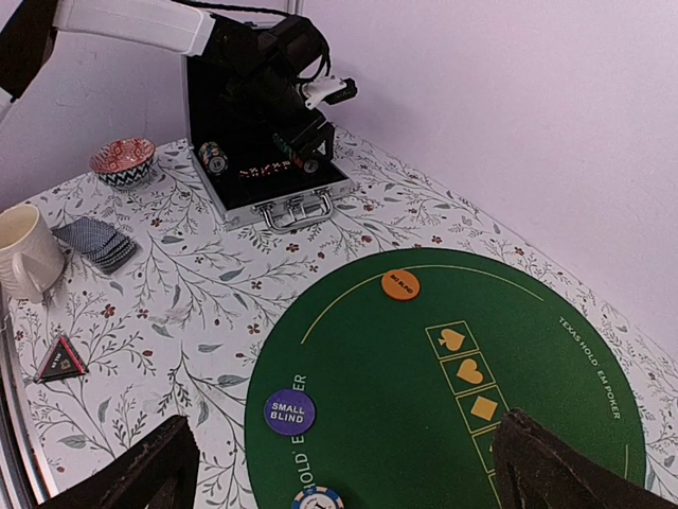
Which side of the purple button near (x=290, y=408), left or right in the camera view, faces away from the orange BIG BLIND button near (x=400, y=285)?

left

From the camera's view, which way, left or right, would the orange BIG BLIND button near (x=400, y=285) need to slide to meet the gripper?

left

